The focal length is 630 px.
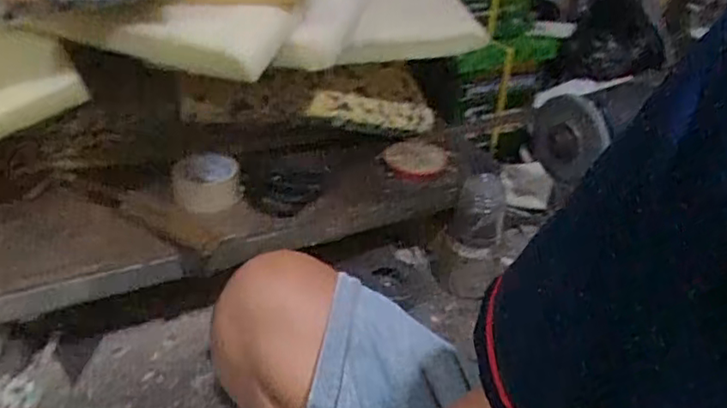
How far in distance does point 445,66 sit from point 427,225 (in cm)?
31.7

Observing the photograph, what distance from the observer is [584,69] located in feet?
4.956

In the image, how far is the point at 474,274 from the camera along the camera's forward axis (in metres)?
1.073

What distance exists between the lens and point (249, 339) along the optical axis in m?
0.465

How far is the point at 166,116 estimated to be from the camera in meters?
0.892

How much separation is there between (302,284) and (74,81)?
46.7 centimetres

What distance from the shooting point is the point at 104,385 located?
88.3 centimetres

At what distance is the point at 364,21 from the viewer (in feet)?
3.280

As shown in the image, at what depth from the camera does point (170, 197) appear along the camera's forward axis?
90.1 cm

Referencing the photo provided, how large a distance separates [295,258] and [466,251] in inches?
22.40

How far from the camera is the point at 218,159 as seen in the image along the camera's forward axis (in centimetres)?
99.1

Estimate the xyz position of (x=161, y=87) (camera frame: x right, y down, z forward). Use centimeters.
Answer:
(-26.0, -15.0, 81.6)

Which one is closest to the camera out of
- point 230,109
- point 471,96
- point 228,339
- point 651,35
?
point 228,339

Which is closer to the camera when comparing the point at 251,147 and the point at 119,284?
the point at 119,284

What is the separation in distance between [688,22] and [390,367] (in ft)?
4.709

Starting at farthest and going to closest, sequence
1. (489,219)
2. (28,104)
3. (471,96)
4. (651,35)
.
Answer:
(651,35) → (471,96) → (489,219) → (28,104)

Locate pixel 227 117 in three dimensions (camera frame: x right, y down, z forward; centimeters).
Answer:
(-20.1, -12.8, 93.5)

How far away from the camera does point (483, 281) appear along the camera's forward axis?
3.547ft

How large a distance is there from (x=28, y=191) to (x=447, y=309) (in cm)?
66.4

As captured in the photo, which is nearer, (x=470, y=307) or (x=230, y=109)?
(x=230, y=109)

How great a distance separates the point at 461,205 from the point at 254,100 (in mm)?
392

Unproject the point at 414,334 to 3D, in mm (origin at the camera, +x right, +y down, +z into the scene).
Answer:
(40, 102, 496)

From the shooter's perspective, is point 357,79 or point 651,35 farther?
point 651,35
